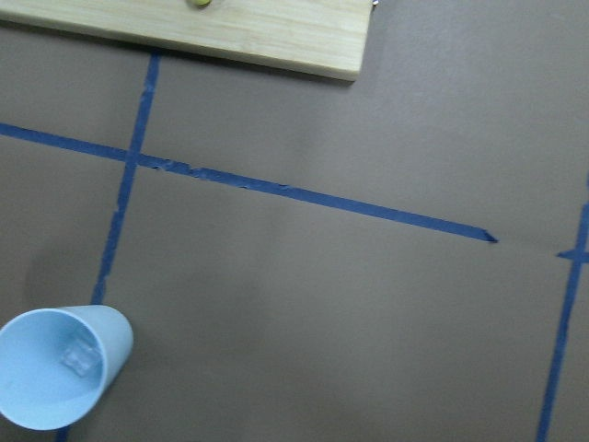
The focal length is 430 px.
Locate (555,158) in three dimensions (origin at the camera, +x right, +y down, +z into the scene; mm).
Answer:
(228, -53, 373)

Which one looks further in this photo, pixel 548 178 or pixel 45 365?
pixel 548 178

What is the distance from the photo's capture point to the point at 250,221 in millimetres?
364

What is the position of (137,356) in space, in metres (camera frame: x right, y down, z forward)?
(-0.132, 0.115, 0.356)

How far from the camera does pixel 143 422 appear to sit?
35.4 centimetres

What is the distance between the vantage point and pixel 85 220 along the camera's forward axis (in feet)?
1.181

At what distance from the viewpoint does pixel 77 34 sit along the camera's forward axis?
0.366 metres

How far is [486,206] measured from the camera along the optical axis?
0.370 meters

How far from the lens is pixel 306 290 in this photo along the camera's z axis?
1.190 feet

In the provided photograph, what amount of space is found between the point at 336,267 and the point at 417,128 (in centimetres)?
14.0

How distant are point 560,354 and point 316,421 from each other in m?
0.218

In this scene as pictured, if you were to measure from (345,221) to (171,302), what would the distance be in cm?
16.3

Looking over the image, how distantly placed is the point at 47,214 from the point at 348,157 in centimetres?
26.0

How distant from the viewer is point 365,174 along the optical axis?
0.368 m

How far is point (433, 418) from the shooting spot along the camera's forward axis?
0.360 meters

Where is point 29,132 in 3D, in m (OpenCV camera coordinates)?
(-0.226, -0.075, 0.361)

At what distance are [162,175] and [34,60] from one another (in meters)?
0.149

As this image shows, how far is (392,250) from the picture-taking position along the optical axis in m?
0.366

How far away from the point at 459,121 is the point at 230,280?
0.794 feet

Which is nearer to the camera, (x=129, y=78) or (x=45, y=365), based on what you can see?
(x=45, y=365)
